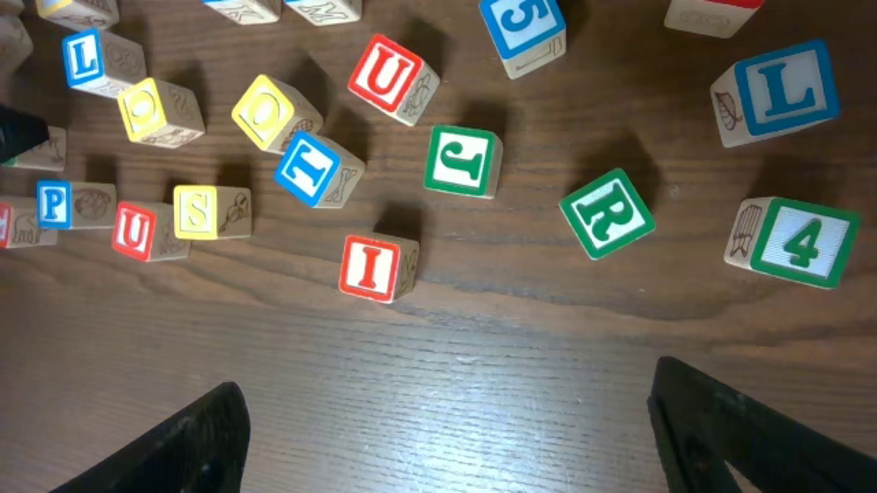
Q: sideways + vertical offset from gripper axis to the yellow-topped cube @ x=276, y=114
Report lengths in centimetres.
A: left: 8.3 and up: 3.7
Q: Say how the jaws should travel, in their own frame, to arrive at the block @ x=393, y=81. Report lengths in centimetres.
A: left: 2.0, up: 5.4 and forward: 15.2
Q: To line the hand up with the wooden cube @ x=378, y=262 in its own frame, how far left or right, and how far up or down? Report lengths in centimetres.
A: left: 2.8 and down: 2.8
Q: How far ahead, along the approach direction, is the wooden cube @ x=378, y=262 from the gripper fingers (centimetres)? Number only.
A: 12.3
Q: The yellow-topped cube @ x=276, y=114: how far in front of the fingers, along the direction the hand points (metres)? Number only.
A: 0.165
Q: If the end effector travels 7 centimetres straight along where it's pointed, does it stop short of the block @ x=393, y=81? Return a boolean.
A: true
